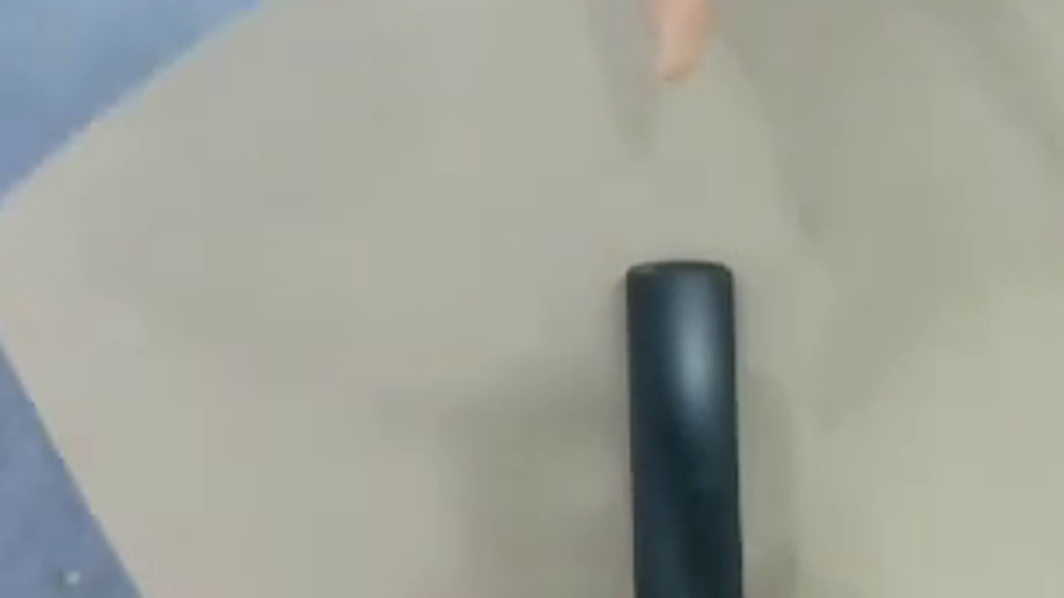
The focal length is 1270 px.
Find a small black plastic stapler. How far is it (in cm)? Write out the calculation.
Pixel: (680, 470)
Opposite edges: (633, 466), (738, 463)
Apparent size = sqrt((738 - 633)^2 + (466 - 463)^2) = 105 px
Physical size ≈ 2.8 cm
Depth = focal length * physical size / apparent size = 1270 * 2.8 / 105 = 33.9 cm
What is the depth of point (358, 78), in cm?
38.6
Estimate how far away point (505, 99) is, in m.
0.387
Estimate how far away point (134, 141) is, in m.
0.382
